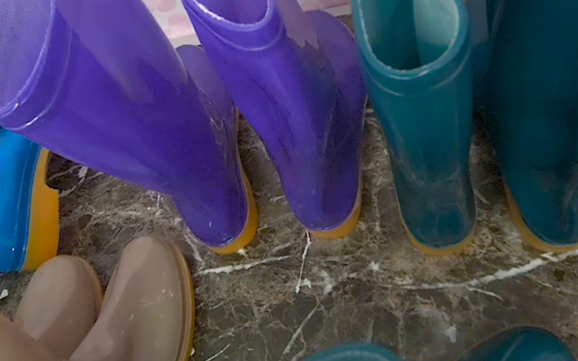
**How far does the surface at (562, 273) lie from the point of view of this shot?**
approx. 37.1 cm

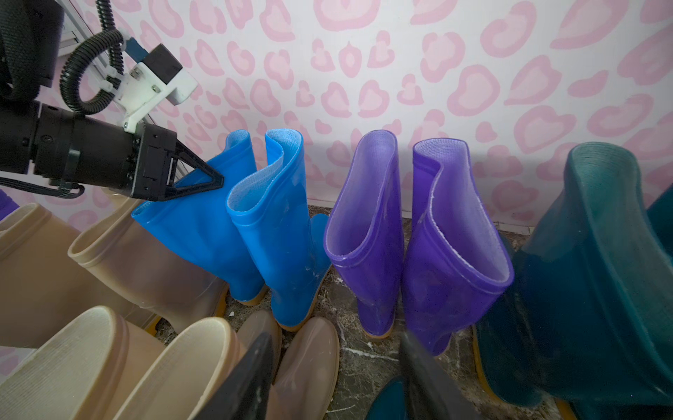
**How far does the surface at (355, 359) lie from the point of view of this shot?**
approx. 37.2 cm

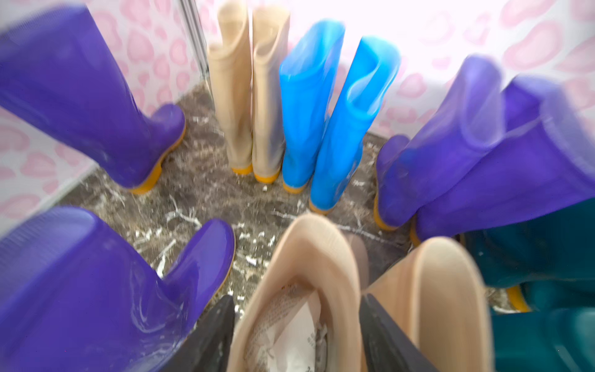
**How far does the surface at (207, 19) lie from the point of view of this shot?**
approx. 60.8 cm

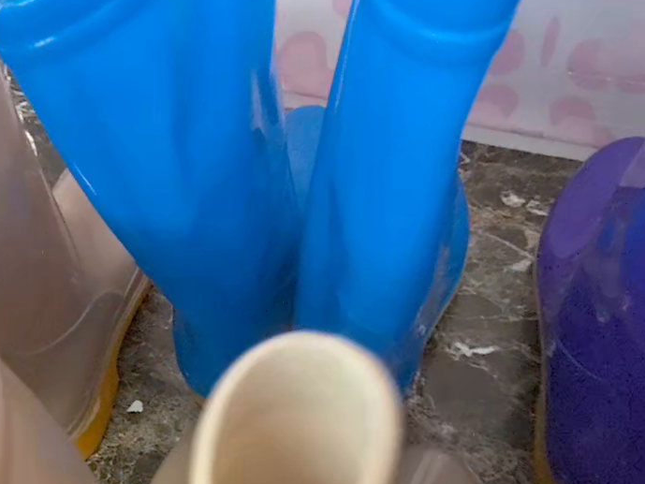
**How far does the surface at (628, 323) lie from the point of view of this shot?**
approx. 24.8 cm

